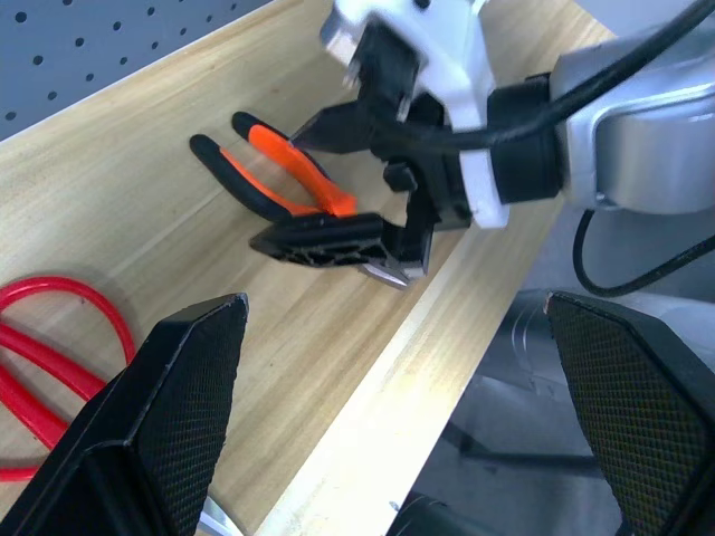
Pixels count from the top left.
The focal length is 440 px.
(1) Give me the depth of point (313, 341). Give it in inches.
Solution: 9.8
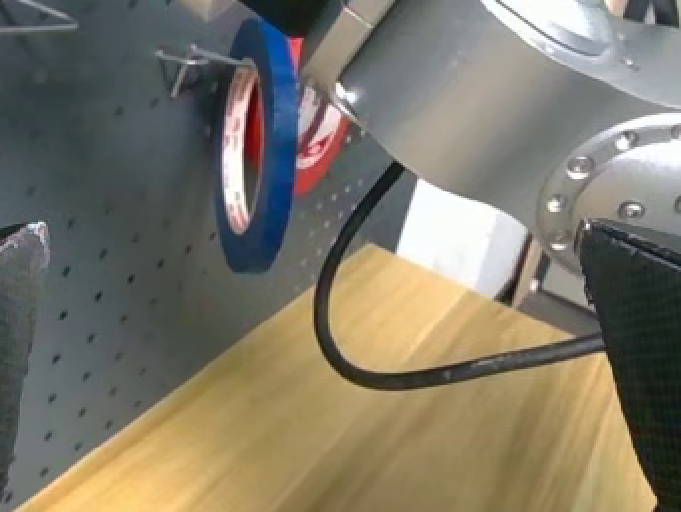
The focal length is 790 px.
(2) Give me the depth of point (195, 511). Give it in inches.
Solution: 16.3
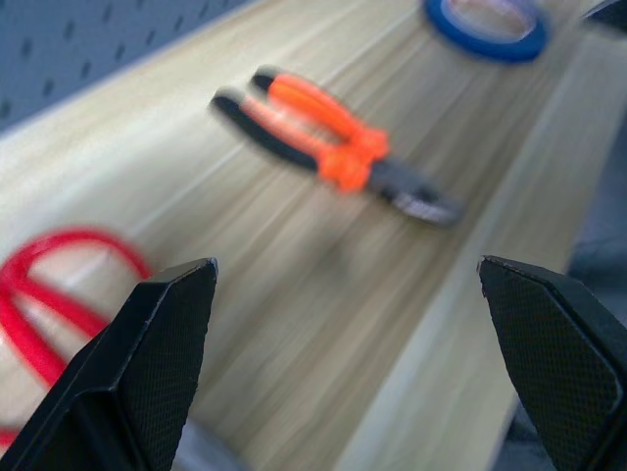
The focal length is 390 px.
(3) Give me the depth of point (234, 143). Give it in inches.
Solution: 8.8
